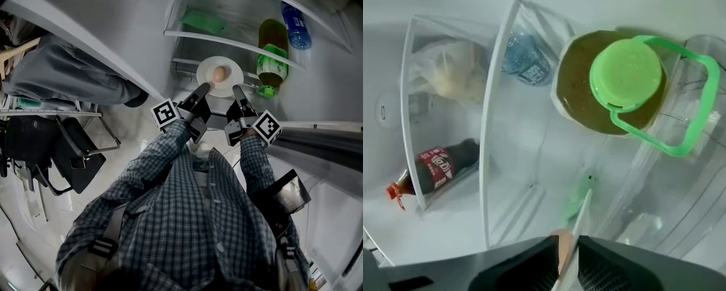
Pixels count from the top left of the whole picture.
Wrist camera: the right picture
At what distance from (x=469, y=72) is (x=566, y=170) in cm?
39.1

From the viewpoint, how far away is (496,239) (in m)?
0.288

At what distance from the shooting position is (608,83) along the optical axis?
59 millimetres

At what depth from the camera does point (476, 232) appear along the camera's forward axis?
29.8cm

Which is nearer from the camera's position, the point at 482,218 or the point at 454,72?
the point at 482,218

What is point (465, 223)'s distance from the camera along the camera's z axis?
312 mm

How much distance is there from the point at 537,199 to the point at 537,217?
71 mm

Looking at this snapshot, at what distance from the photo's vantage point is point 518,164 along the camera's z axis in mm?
513

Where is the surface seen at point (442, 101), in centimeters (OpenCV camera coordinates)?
(-36.7, -16.2, 48.7)

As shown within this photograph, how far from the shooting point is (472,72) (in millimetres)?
362

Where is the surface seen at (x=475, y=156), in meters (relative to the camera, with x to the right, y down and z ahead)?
(-0.246, 0.033, 0.509)

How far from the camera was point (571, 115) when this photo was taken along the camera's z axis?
127 mm

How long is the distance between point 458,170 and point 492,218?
188mm

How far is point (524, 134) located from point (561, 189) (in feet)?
0.718

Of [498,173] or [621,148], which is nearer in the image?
[621,148]

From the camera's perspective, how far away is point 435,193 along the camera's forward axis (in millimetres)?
350

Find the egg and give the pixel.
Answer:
(565, 241)

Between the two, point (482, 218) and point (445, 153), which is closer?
point (482, 218)
